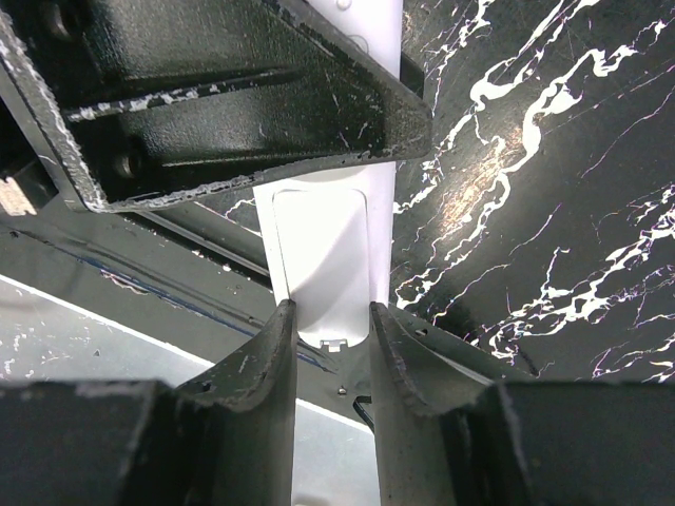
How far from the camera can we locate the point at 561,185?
294 mm

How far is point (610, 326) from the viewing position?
368 mm

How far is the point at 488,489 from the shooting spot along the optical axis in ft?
0.135

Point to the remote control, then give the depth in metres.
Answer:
[322,254], 0.134 metres

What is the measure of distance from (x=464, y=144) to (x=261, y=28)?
0.224 m

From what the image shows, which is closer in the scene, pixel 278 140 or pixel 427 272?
pixel 278 140

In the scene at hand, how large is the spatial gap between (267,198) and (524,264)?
0.273 m

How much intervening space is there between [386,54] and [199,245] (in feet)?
0.924

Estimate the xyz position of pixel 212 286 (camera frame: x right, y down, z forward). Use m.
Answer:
(-0.114, 0.025, 0.365)

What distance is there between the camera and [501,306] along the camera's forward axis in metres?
0.362

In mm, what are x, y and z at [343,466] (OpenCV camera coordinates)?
(2, 263, 518)

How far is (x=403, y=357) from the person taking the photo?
9.1cm

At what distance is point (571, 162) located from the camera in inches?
11.21

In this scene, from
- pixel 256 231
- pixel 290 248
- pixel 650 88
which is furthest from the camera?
pixel 256 231

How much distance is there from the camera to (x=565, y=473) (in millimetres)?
30

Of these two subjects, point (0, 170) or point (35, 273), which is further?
point (35, 273)

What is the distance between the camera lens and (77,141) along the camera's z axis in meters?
0.084

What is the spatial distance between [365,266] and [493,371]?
0.331m
